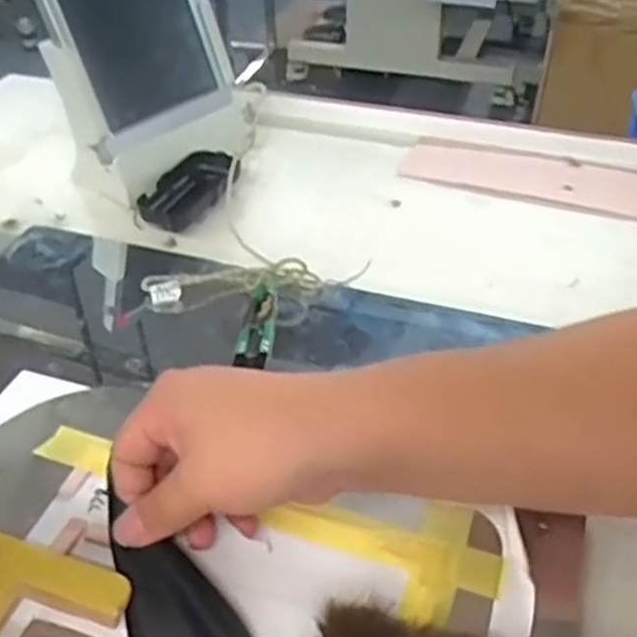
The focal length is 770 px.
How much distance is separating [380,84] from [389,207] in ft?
7.44

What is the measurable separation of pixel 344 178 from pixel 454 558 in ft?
1.39

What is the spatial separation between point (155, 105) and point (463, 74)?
2132mm

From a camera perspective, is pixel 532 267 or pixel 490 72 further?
pixel 490 72

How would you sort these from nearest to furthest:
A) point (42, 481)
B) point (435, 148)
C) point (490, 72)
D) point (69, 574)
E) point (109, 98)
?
point (69, 574) → point (42, 481) → point (109, 98) → point (435, 148) → point (490, 72)

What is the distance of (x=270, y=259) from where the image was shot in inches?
23.47

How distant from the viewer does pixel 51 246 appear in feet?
2.00

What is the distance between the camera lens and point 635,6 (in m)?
1.71

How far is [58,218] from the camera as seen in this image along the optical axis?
0.67 meters

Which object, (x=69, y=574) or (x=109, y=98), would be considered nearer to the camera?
(x=69, y=574)

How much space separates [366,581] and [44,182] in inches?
20.74

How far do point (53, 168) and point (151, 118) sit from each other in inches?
5.16

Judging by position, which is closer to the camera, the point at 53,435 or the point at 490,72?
the point at 53,435

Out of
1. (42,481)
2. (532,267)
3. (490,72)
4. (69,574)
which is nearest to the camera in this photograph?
(69,574)

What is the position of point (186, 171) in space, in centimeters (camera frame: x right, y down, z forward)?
(-12.1, -13.5, 70.5)

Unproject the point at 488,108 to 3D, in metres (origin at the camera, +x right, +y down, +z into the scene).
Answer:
(0.591, -0.730, 2.680)

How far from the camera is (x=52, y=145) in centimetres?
77.3

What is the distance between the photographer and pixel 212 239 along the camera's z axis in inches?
24.90

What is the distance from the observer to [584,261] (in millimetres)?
619

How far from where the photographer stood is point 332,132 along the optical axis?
81.4 cm

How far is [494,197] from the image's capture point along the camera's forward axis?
27.33 inches

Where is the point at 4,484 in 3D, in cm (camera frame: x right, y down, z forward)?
(-17.7, 9.4, 42.8)

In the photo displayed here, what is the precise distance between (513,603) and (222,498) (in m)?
0.15
